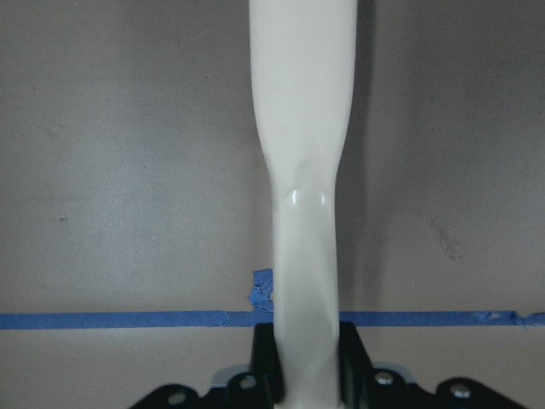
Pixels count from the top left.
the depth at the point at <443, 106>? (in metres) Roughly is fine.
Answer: The depth is 0.21 m.
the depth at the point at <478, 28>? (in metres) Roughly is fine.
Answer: The depth is 0.20 m.
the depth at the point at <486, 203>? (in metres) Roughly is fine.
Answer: The depth is 0.22 m.
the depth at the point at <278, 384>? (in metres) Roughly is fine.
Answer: The depth is 0.14 m.
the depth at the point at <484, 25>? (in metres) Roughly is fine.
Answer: The depth is 0.20 m.
